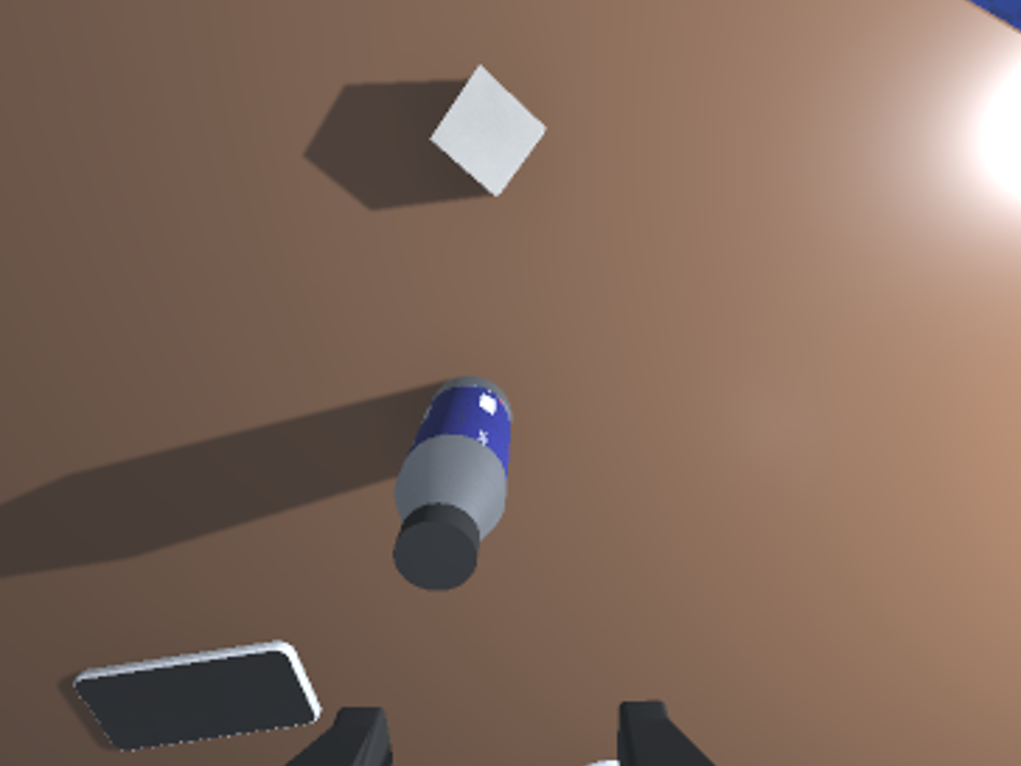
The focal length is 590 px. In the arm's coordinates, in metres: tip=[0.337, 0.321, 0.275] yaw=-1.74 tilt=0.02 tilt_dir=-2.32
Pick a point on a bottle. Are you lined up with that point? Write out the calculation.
Bottle: pixel (452, 484)
Where the gripper would land: (519, 394)
Error right in the image: about -0.023 m
Error up in the image: about 0.004 m
Image right, in the arm's axes = (cos(yaw), sin(yaw)) = (cos(-1.74), sin(-1.74)) = (-0.168, -0.986)
Image up, in the arm's axes = (-sin(yaw), cos(yaw)) = (0.986, -0.168)
Move = error right * image right + error up * image up = -0.023 * (-0.168, -0.986) + 0.004 * (0.986, -0.168) = (0.008, 0.022) m
New position = tip + move = (0.337, 0.321) + (0.008, 0.022) = (0.345, 0.343) m
Distance to move = sqrt(0.008^2 + 0.022^2) = 0.023 m
Lined up (within 0.02 m)? 0.023 >= 0.02, so no
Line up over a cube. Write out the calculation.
Cube: pixel (489, 133)
Where the gripper would land: (519, 394)
Error right in the image: about -0.008 m
Error up in the image: about 0.129 m
Image right, in the arm's axes = (cos(yaw), sin(yaw)) = (cos(-1.74), sin(-1.74)) = (-0.168, -0.986)
Image up, in the arm's axes = (-sin(yaw), cos(yaw)) = (0.986, -0.168)
Move = error right * image right + error up * image up = -0.008 * (-0.168, -0.986) + 0.129 * (0.986, -0.168) = (0.129, -0.014) m
New position = tip + move = (0.337, 0.321) + (0.129, -0.014) = (0.466, 0.307) m
Distance to move = sqrt(0.129^2 + (-0.014)^2) = 0.130 m
Already lined up (within 0.02 m)? 0.130 >= 0.02, so no
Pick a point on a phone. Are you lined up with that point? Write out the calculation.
Phone: pixel (200, 697)
Where the gripper would land: (519, 394)
Error right in the image: about -0.229 m
Error up in the image: about -0.217 m
Image right, in the arm's axes = (cos(yaw), sin(yaw)) = (cos(-1.74), sin(-1.74)) = (-0.168, -0.986)
Image up, in the arm's axes = (-sin(yaw), cos(yaw)) = (0.986, -0.168)
Move = error right * image right + error up * image up = -0.229 * (-0.168, -0.986) + (-0.217) * (0.986, -0.168) = (-0.175, 0.262) m
New position = tip + move = (0.337, 0.321) + (-0.175, 0.262) = (0.162, 0.583) m
Distance to move = sqrt((-0.175)^2 + 0.262^2) = 0.315 m
Lined up (within 0.02 m)? 0.315 >= 0.02, so no
